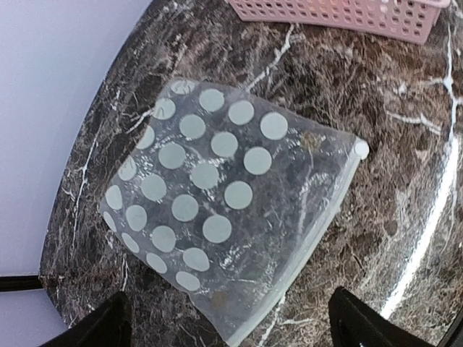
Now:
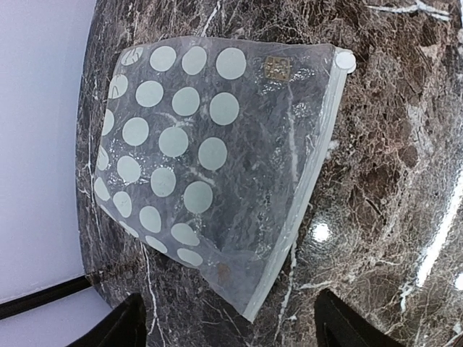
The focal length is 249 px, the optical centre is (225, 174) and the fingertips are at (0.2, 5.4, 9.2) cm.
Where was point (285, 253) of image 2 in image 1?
[283, 291]
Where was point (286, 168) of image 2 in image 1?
[294, 221]
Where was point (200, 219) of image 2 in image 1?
[214, 248]
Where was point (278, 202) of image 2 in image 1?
[283, 247]
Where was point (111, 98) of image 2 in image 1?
[155, 118]
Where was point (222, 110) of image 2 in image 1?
[255, 162]
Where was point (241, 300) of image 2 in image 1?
[230, 328]
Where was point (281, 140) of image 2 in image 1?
[295, 198]
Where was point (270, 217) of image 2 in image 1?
[275, 259]
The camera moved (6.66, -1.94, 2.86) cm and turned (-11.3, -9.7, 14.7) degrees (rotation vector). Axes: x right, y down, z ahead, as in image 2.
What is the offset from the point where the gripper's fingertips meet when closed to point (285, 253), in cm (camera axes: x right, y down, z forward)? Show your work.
Match in image 1: (283, 291)
Lens distortion: too large to triangulate
Estimated depth ≈ 18.8 cm
Right of the camera ≈ 4.8 cm
Down from the camera ≈ 6.3 cm
From the fingertips = (right, down, depth) - fingertips = (4.8, 6.3, 18.8) - (0.2, 5.4, 9.2) = (4.6, 0.9, 9.6) cm
Between the fingers? no
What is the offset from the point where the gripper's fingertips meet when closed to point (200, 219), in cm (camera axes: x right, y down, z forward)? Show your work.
Match in image 1: (214, 248)
Lens distortion: small
Corrected for the turn = (214, 248) rotated by (11.3, 9.7, -14.7) degrees = (268, 193)
Parallax in x = 268 - 200 = 68 px
Pixels from centre = 268 - 225 = 43 px
Depth = (focal length * move right - pixels from centre * move ahead) / parallax = (249 * 6.66 - 43 * 2.86) / 68 = (1658.34 - 122.98) / 68 = 1535.36 / 68 = 22.6 cm
Right of the camera = (x - centre x) * depth / focal length = (200 - 225) * 22.6 / 249 = -2.3 cm
Down from the camera = (y - centre y) * depth / focal length = (219 - 174) * 22.6 / 249 = 4.1 cm
From the fingertips = (right, down, depth) - fingertips = (-2.3, 4.1, 22.6) - (0.2, 5.4, 9.2) = (-2.5, -1.3, 13.4) cm
Between the fingers? no
